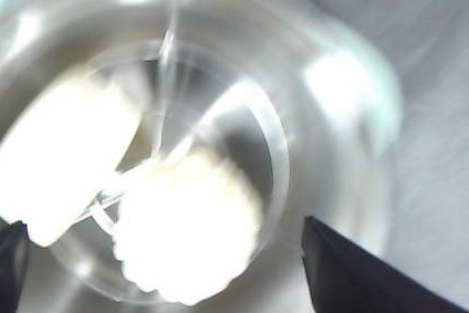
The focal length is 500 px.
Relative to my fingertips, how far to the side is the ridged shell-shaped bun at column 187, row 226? right by 0.7 centimeters
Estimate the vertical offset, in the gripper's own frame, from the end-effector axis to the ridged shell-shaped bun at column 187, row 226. down by 2.9 centimeters
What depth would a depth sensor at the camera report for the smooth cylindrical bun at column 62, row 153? 17.0 centimeters
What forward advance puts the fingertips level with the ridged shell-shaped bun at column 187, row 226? 4.7 centimeters
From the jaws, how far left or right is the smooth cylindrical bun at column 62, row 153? left by 3.6 centimeters
